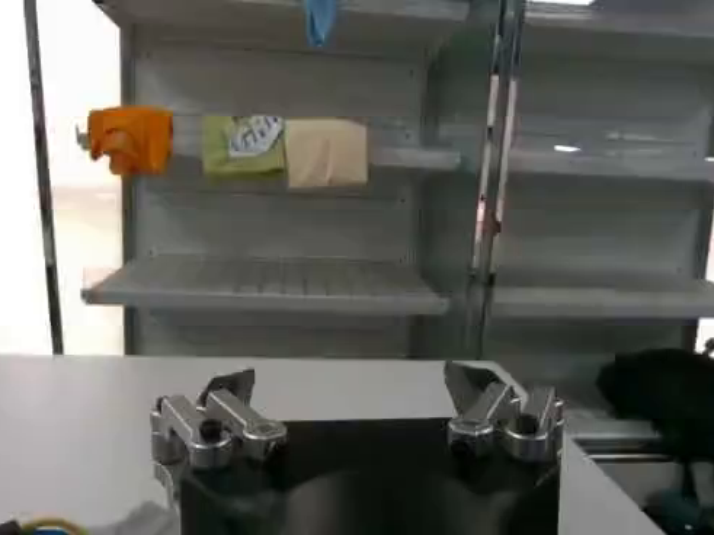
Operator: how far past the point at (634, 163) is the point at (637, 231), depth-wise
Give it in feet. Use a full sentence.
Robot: Seen from the camera, the point at (637, 231) lies further off than the point at (634, 163) by about 1.4 feet.
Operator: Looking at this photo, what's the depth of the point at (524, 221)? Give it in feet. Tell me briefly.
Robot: The depth of the point at (524, 221) is 5.3 feet.
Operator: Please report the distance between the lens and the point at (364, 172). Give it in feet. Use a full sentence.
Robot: The z-distance from the camera to the point at (364, 172) is 3.8 feet.
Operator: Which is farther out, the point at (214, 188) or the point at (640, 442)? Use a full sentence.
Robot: Of the point at (214, 188) and the point at (640, 442), the one farther from the camera is the point at (214, 188).
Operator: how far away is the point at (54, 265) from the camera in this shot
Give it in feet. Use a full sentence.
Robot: Measured from the camera, the point at (54, 265) is 3.4 feet away.
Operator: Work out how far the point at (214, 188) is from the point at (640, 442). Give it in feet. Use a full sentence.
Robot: Going straight from the point at (214, 188) to the point at (640, 442) covers 4.6 feet.
